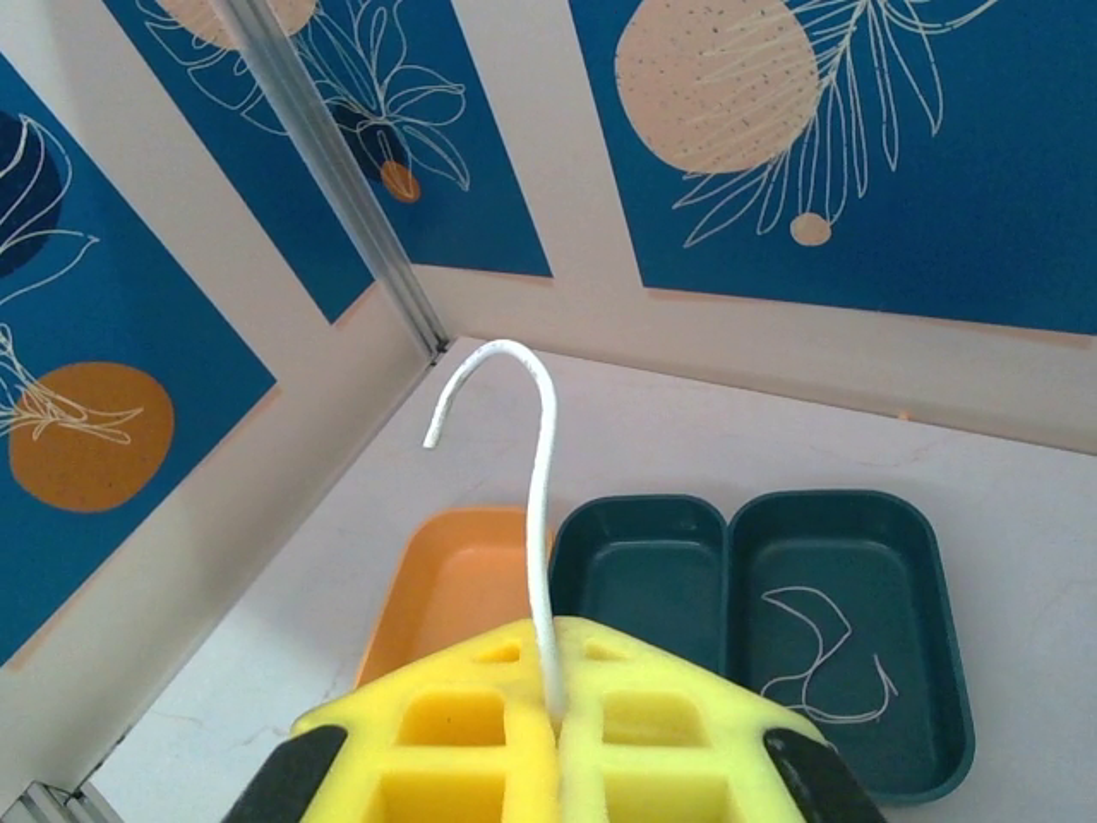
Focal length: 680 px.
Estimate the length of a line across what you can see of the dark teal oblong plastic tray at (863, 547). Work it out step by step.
True size ≈ 16.9 cm
Edges: (728, 670), (954, 628)
Apparent size = √((954 - 728)² + (670 - 628)²) = 230 px
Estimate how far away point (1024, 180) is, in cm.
48.2
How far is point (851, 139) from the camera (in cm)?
52.4
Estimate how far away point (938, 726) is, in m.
0.49
